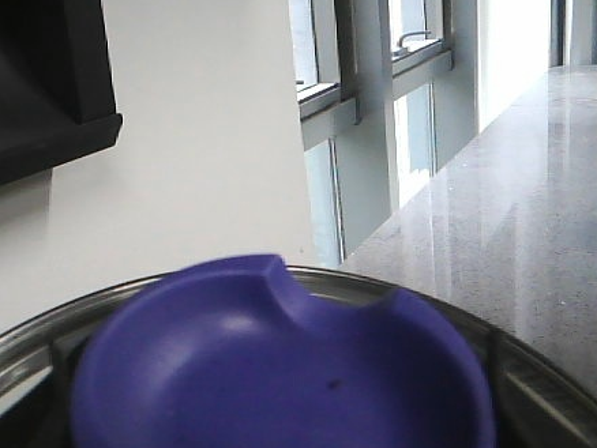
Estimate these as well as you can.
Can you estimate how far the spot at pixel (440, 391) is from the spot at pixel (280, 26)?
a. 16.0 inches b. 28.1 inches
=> b
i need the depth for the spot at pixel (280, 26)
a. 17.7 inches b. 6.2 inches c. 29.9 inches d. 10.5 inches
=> c
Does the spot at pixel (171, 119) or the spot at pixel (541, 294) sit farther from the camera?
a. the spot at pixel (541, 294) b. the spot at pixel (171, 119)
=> a
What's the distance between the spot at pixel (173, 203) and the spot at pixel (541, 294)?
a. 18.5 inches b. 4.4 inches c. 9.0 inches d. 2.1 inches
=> a
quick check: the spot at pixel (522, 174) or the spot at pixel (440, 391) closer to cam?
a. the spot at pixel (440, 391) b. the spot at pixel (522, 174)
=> a
